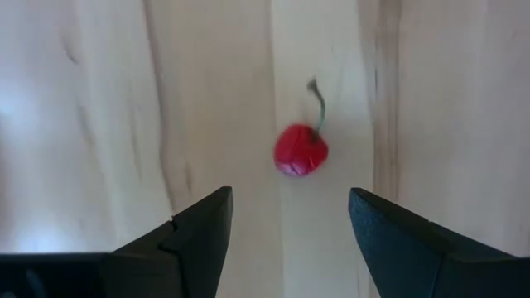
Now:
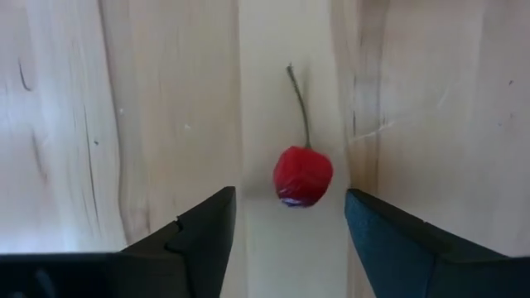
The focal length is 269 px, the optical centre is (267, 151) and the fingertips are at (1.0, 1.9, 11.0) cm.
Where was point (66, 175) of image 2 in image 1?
[110, 140]
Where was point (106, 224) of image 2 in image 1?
[149, 182]
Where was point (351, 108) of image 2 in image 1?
[373, 68]
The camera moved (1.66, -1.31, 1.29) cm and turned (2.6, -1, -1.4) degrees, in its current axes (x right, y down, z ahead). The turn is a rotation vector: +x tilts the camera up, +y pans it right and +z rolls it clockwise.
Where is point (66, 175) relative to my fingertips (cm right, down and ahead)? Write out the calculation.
Same point in image 1: (110, 140)
Lens distortion: small
With the camera's turn undone = (110, 140) rotated by (-2.6, 1, 1.4) degrees = (117, 149)
Parallax in x = 117 − 66 = 51 px
Pixels from centre = 117 − 267 = -150 px
Depth = (focal length × move right − pixels from centre × move ahead) ÷ parallax = (269 × 1.66 − (-150) × 1.29) ÷ 51 = (446.54 − (-193.5)) ÷ 51 = 640.04 ÷ 51 = 12.5 cm
Right of the camera = (x − centre x) × depth ÷ focal length = (66 − 267) × 12.5 ÷ 269 = -9.3 cm
Down from the camera = (y − centre y) × depth ÷ focal length = (175 − 151) × 12.5 ÷ 269 = 1.1 cm
From the fingertips = (right, down, depth) − fingertips = (-9.3, 1.1, 12.5) − (1.0, 1.9, 11.0) = (-10.3, -0.8, 1.5) cm
Would the fingertips close on that exact spot? no
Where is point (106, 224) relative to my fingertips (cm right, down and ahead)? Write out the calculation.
Same point in image 1: (149, 182)
Lens distortion: small
With the camera's turn undone = (149, 182) rotated by (-2.6, 1, 1.4) degrees = (153, 191)
Parallax in x = 153 − 106 = 47 px
Pixels from centre = 153 − 267 = -114 px
Depth = (focal length × move right − pixels from centre × move ahead) ÷ parallax = (269 × 1.66 − (-114) × 1.29) ÷ 47 = (446.54 − (-147.06)) ÷ 47 = 593.6 ÷ 47 = 12.6 cm
Right of the camera = (x − centre x) × depth ÷ focal length = (106 − 267) × 12.6 ÷ 269 = -7.5 cm
Down from the camera = (y − centre y) × depth ÷ focal length = (224 − 151) × 12.6 ÷ 269 = 3.4 cm
From the fingertips = (right, down, depth) − fingertips = (-7.5, 3.4, 12.6) − (1.0, 1.9, 11.0) = (-8.5, 1.5, 1.6) cm
Would the fingertips close on that exact spot? no
